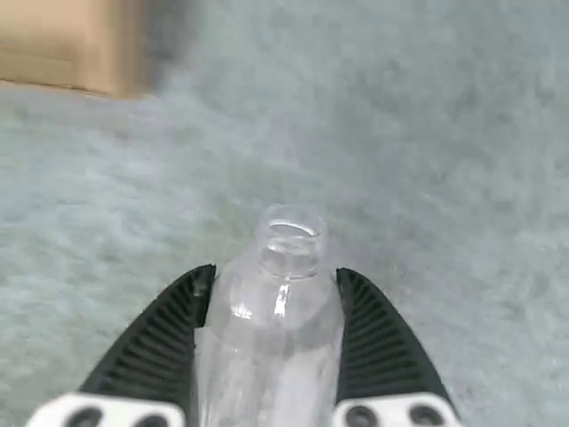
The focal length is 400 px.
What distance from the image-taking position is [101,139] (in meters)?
0.199

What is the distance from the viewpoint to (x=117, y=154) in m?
0.202

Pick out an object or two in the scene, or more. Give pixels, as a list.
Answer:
- clear bottle [285,267]

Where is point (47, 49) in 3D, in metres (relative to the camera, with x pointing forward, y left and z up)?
(0.186, 0.114, 0.076)

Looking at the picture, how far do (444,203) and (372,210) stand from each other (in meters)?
0.040

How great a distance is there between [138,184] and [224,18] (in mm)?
92

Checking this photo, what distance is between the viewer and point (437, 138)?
0.684 feet

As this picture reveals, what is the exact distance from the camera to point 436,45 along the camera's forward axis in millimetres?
195

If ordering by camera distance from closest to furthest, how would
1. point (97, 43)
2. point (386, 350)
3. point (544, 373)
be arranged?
point (386, 350)
point (97, 43)
point (544, 373)

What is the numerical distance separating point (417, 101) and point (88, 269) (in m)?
0.194

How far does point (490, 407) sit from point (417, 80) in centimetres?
21.4

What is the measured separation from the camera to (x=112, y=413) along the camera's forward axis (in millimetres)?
73

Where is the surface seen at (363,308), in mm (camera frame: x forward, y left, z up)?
(113, -20, -26)

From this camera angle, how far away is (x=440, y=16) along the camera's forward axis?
0.190 meters

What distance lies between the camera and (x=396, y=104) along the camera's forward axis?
0.663ft

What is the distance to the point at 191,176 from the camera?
0.207 metres

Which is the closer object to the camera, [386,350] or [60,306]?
[386,350]

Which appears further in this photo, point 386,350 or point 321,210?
point 321,210
